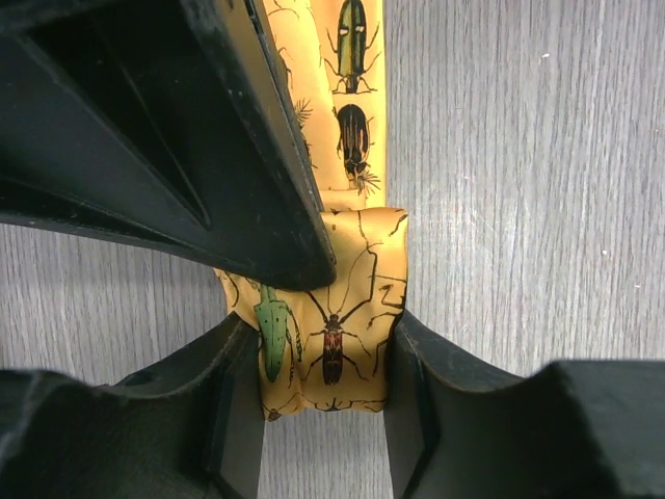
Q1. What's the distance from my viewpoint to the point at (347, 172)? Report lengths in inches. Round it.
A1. 5 inches

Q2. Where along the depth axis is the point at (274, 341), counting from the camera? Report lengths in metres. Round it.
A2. 0.11 metres

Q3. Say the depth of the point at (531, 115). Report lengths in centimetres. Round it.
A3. 15 centimetres

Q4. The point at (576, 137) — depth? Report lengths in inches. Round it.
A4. 6 inches

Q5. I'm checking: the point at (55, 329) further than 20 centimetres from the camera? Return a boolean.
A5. False

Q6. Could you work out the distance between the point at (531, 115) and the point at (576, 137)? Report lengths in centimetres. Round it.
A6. 2 centimetres

